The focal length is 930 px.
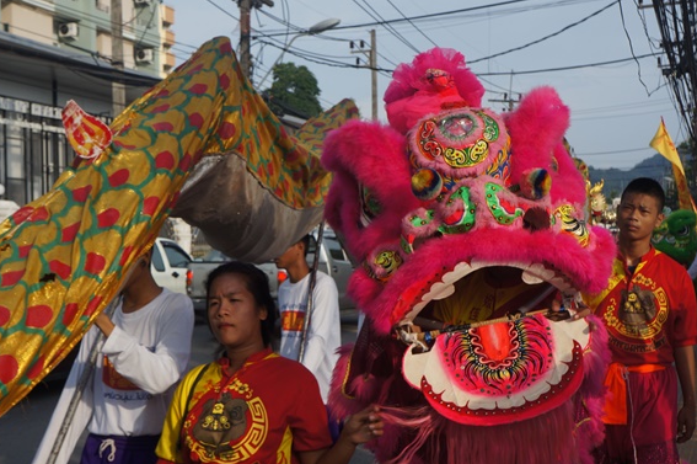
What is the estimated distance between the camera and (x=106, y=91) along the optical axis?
2767cm

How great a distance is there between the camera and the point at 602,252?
3.09m

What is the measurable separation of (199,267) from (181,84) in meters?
13.5

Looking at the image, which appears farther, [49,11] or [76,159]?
[49,11]

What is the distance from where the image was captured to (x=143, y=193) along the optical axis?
265cm

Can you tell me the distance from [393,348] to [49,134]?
78.1 ft

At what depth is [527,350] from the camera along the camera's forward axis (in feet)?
9.66

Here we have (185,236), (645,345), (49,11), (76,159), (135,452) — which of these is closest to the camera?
(76,159)

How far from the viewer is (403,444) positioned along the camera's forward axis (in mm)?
3059

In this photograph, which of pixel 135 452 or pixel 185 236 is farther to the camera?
pixel 185 236

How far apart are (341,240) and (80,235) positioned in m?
1.23

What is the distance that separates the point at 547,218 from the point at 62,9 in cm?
3862

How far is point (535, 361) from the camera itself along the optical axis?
9.59ft

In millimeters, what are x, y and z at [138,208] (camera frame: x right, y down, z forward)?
(-592, -66, 2618)

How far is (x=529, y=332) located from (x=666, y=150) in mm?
14068

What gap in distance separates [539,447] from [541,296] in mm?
541

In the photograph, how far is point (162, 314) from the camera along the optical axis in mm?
3602

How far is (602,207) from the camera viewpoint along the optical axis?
4881mm

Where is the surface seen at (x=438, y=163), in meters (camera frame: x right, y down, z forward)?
(0.28, -0.22, 2.99)

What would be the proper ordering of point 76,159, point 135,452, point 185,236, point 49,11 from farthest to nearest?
1. point 49,11
2. point 185,236
3. point 135,452
4. point 76,159

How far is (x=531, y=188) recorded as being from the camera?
295cm

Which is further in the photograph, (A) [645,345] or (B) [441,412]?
(A) [645,345]

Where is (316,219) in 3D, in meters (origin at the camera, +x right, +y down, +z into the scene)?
(-0.15, -0.06, 4.31)
